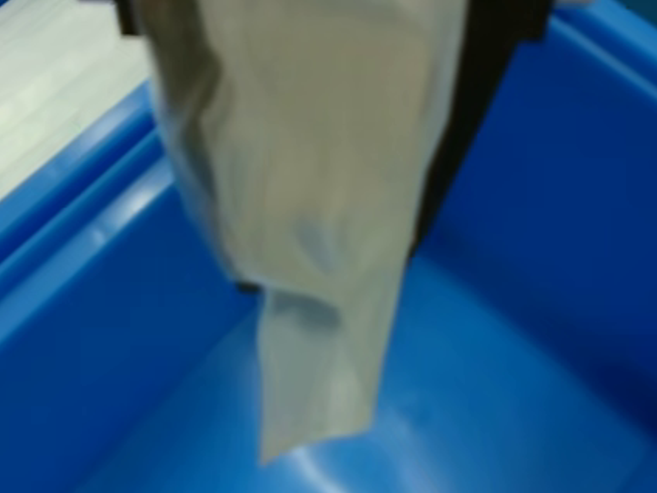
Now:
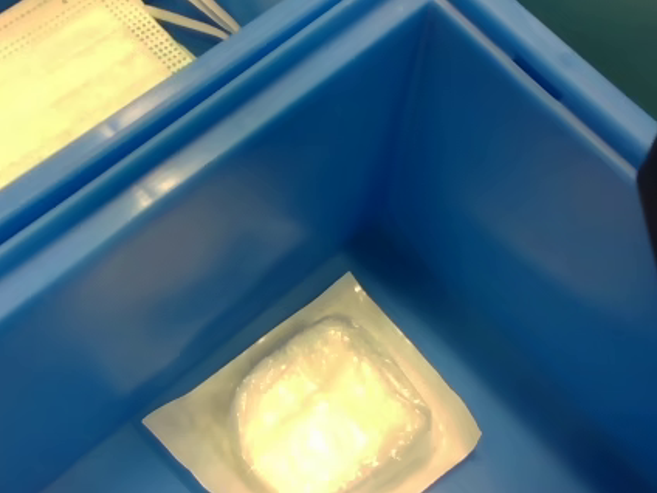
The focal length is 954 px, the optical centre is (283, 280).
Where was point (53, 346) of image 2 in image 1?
[109, 313]
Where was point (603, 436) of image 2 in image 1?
[622, 360]
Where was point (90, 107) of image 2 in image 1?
[93, 101]
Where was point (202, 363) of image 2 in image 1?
[231, 334]
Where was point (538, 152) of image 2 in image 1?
[546, 84]
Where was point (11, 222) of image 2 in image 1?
[66, 191]
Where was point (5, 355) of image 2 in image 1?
[70, 321]
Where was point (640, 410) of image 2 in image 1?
out of view
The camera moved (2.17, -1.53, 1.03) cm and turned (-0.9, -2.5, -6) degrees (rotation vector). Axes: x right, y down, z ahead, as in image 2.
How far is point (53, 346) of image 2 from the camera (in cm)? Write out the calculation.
Match in image 1: (109, 313)
Lens distortion: small
With the camera's turn undone = (109, 313) rotated by (0.9, 2.5, 6) degrees = (150, 282)
Shift in x = 150 - 53 = 97 px
Pixels from centre = 150 - 283 = -133 px
Depth = (focal length × move right - pixels from centre × move ahead) / shift = (954 × 2.17 - (-133) × 1.03) / 97 = (2070.18 - (-136.99)) / 97 = 2207.17 / 97 = 22.8 cm
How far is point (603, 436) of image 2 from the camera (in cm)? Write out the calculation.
Match in image 1: (622, 360)
Lens distortion: small
With the camera's turn undone = (622, 360) rotated by (0.9, 2.5, 6) degrees = (659, 384)
Shift in x = 659 - 603 = 56 px
Pixels from centre = 659 - 283 = 376 px
Depth = (focal length × move right - pixels from centre × move ahead) / shift = (954 × 2.17 - 376 × 1.03) / 56 = (2070.18 - 387.28) / 56 = 1682.9 / 56 = 30.1 cm
